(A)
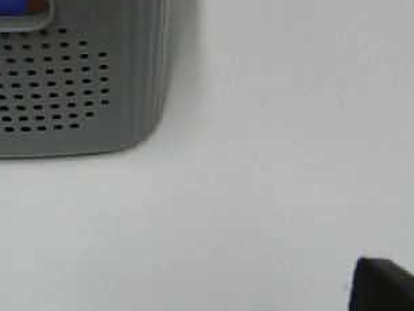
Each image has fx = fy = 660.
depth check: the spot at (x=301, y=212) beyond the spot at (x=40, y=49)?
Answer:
yes
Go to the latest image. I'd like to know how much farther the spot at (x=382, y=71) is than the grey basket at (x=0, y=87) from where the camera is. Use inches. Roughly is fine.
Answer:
Approximately 6 inches.
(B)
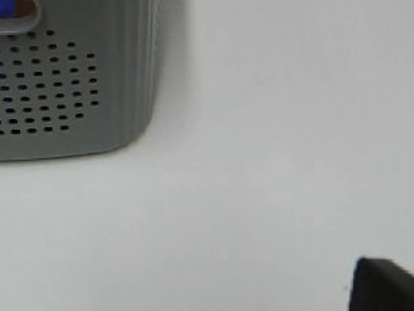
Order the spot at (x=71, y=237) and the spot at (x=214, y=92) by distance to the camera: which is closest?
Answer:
The spot at (x=71, y=237), I think.
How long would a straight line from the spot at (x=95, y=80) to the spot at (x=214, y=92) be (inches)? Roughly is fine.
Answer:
Best guess: 5 inches.
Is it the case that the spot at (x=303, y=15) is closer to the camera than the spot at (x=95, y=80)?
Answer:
no
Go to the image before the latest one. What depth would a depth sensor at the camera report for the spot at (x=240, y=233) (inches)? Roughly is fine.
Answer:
Roughly 17 inches.
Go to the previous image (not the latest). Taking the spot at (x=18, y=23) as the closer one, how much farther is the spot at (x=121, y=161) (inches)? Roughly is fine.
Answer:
Just about 4 inches.
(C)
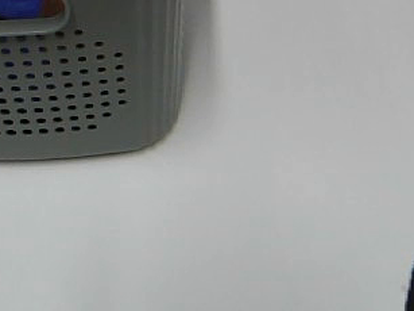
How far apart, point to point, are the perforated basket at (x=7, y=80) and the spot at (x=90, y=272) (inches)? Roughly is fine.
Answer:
Best guess: 5 inches.
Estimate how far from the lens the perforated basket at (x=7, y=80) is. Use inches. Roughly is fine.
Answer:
It's 15 inches away.
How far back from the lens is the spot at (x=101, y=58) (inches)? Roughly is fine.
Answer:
Maybe 15 inches.
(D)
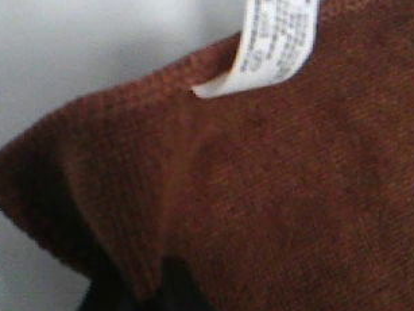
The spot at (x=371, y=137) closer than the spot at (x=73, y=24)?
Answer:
no
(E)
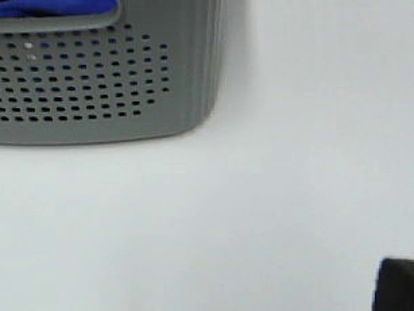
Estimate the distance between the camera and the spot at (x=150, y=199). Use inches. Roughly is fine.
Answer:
I'd say 18 inches.
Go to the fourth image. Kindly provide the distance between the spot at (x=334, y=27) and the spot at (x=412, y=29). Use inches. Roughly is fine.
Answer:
I'd say 1 inch.
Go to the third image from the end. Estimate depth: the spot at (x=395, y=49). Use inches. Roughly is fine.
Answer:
The camera is 21 inches from the spot at (x=395, y=49).
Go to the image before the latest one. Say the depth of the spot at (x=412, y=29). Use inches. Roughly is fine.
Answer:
Approximately 7 inches.
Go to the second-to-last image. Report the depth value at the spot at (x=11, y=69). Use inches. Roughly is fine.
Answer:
About 6 inches from the camera.
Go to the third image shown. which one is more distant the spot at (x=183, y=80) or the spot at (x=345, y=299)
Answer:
Probably the spot at (x=183, y=80).
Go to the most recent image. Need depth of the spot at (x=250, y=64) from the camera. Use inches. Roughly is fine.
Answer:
That's 21 inches.
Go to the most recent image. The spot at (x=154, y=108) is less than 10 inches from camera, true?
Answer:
no
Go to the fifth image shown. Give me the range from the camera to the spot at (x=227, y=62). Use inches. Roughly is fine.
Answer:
The depth is 22 inches.
